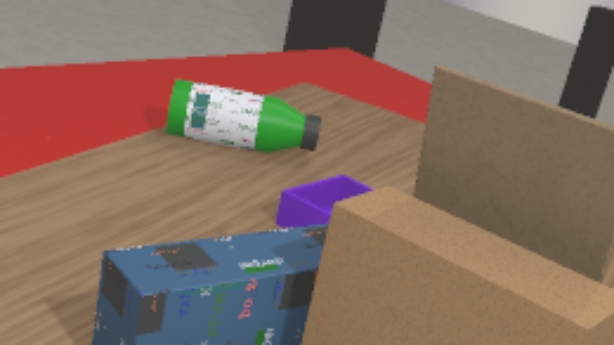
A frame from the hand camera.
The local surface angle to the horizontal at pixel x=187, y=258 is 0°.
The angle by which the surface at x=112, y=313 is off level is 90°.
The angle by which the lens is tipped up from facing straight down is 69°.
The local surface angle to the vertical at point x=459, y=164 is 10°.
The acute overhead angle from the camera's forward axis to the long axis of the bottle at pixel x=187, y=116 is 87°.
